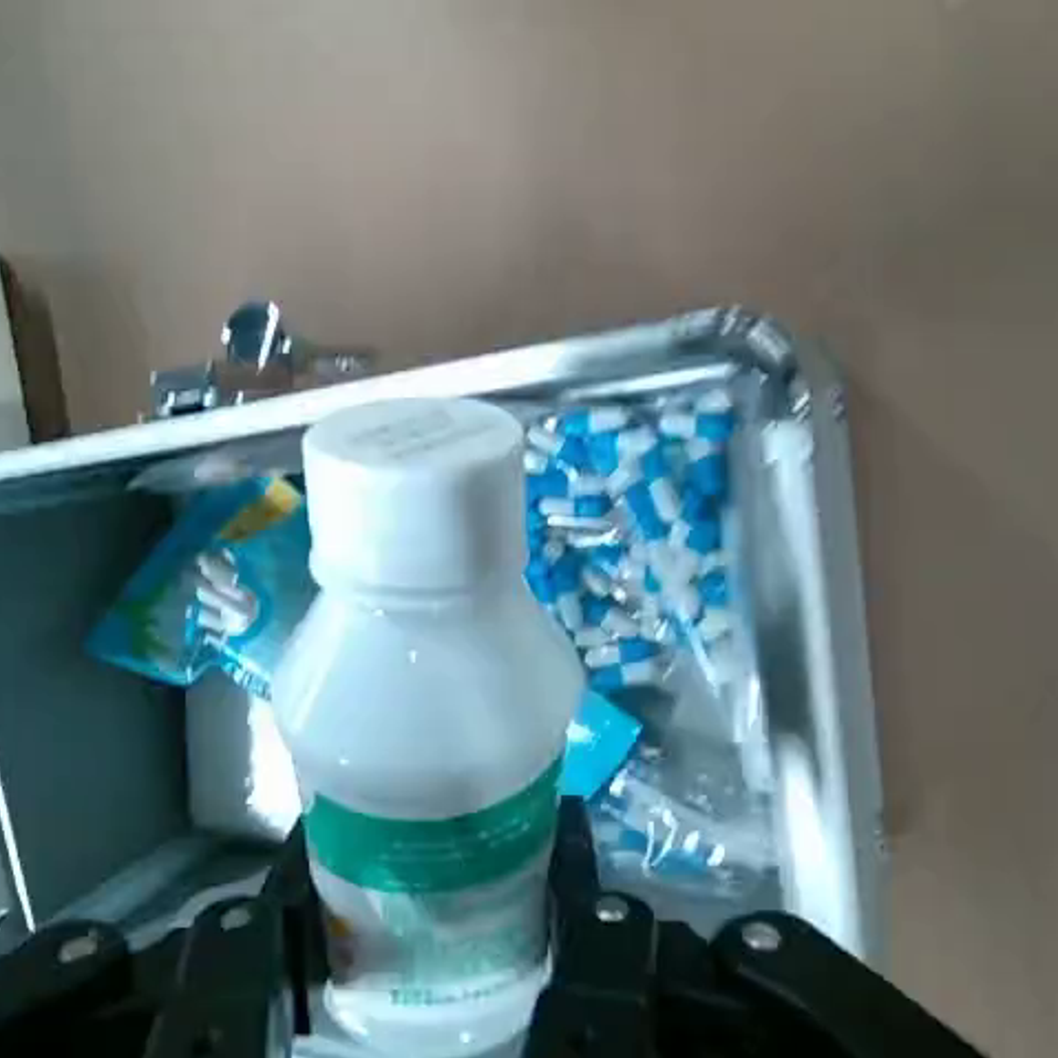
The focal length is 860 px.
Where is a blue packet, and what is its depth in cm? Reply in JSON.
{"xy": [217, 597], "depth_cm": 28.1}
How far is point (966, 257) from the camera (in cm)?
22.3
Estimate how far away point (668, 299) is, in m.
0.257
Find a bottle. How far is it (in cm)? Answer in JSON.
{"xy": [429, 683], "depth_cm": 10.4}
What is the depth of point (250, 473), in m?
0.293
